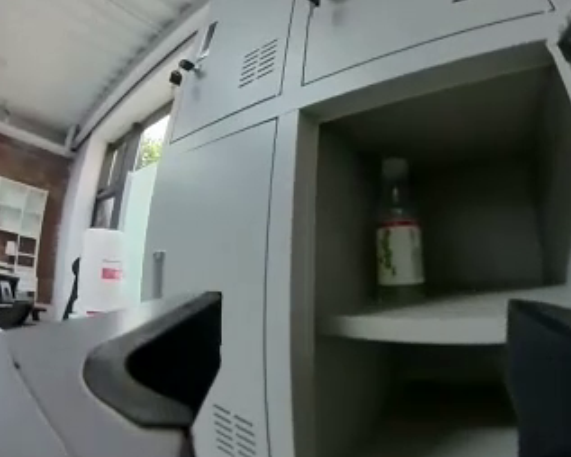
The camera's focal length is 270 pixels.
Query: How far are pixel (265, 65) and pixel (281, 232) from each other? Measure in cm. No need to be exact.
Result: 22 cm.
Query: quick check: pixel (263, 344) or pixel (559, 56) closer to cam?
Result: Pixel (559, 56).
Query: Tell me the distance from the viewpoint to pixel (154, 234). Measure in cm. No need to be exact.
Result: 44 cm.
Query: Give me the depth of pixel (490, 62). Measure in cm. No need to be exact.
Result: 15 cm.
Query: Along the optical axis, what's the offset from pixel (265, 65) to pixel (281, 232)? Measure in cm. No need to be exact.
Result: -6 cm.
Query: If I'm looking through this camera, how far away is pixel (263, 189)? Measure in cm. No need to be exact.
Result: 28 cm.
